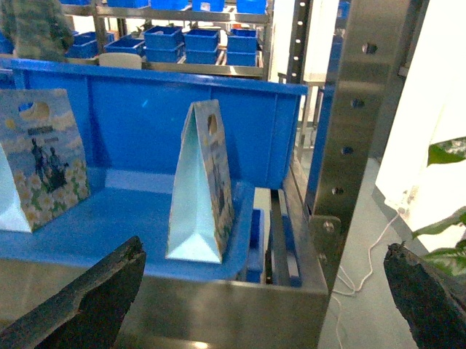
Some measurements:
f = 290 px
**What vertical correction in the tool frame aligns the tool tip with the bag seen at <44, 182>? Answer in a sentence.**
In the gripper frame, the vertical correction needed to align with the bag seen at <44, 182> is 106 mm down.

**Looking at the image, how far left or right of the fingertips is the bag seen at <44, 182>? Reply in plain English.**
245 mm left to line up with the bag seen at <44, 182>.

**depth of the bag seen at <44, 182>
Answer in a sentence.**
I'd say 346 mm.

